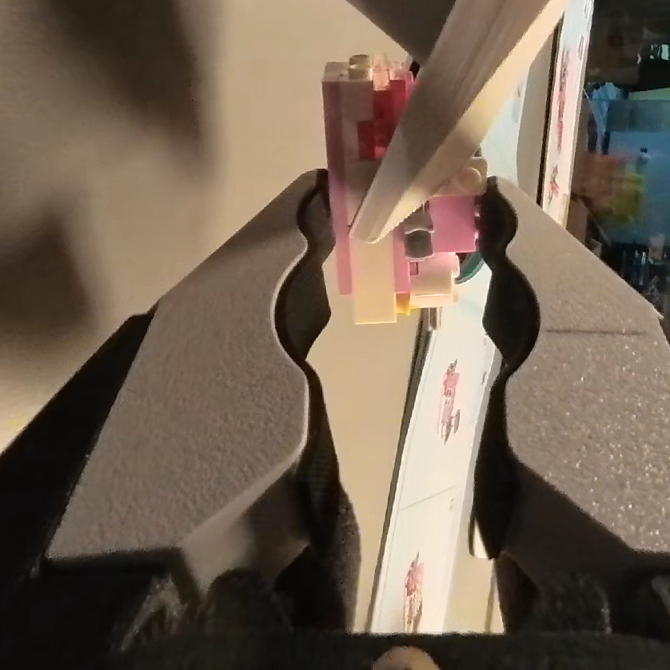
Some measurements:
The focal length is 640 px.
<question>How far back from the lens is the spot at pixel x=354, y=532?</question>
<answer>261 millimetres from the camera.</answer>
<question>How much farther from the camera is the spot at pixel x=626, y=57 than the spot at pixel x=74, y=119?</question>
<answer>The spot at pixel x=626, y=57 is 3832 millimetres farther back.</answer>
<question>Could you estimate how far the spot at pixel x=564, y=425 is from the camera?</question>
<answer>Around 76 millimetres.</answer>
<question>If I'm looking through this camera, how far away is the spot at pixel x=587, y=124?</question>
<answer>It's about 3055 millimetres away.</answer>
<question>How much farther away does the spot at pixel x=629, y=269 sit than the spot at pixel x=406, y=667?</question>
<answer>by 4385 millimetres</answer>
<question>How far does the spot at pixel x=629, y=269 sit from the spot at pixel x=587, y=124?</question>
<answer>Somewhere around 1736 millimetres.</answer>
